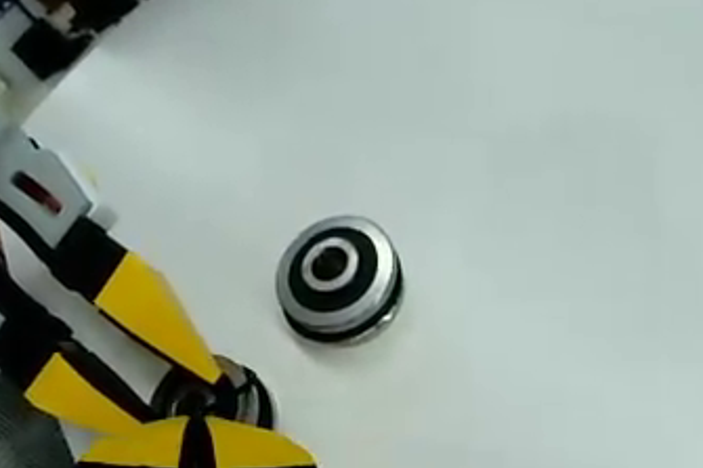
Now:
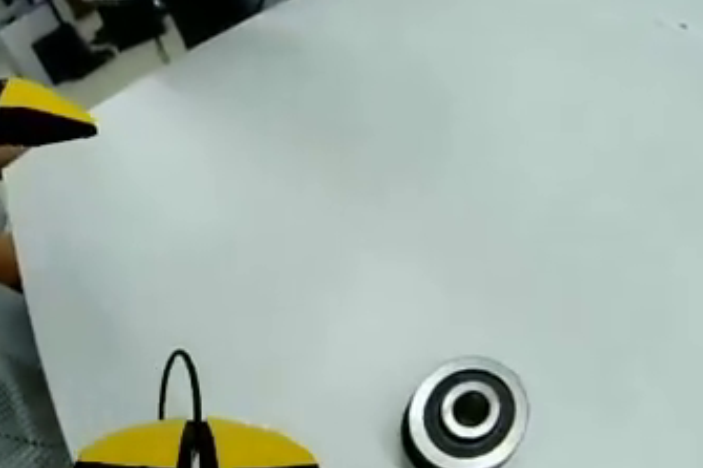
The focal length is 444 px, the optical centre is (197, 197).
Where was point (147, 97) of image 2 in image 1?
[99, 69]
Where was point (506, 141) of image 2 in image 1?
[396, 20]
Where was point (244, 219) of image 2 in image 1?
[164, 148]
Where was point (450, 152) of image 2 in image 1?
[340, 43]
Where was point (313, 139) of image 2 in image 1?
[223, 65]
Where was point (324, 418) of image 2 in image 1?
[224, 299]
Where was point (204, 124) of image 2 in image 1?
[137, 78]
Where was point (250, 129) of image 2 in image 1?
[173, 70]
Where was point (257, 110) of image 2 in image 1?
[179, 53]
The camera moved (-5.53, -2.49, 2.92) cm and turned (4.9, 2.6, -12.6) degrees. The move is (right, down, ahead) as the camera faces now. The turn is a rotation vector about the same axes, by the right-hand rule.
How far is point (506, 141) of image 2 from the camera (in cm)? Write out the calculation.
Same point in image 1: (396, 20)
Lens distortion: too large to triangulate
Depth by eye ≈ 21.2 cm
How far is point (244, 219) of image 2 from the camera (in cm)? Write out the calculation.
Same point in image 1: (164, 148)
Lens distortion: small
Without the rotation = (164, 148) rotated by (-4.9, -2.6, 12.6) degrees = (151, 178)
Shift in x = 151 − 244 = -93 px
Pixels from centre = 151 − 197 = -46 px
Depth = (focal length × move right − pixels from centre × move ahead) ÷ shift = (444 × (-5.53) − (-46) × 2.92) ÷ (-93) = (-2455.32 − (-134.32)) ÷ (-93) = -2321 ÷ (-93) = 25.0 cm
